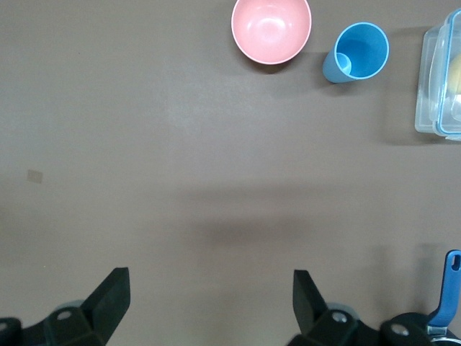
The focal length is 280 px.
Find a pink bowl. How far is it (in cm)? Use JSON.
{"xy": [271, 29], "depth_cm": 50.9}
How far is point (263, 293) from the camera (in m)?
0.589
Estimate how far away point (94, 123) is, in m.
0.546
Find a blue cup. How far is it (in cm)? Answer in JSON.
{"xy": [359, 54], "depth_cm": 48.8}
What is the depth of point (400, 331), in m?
0.093
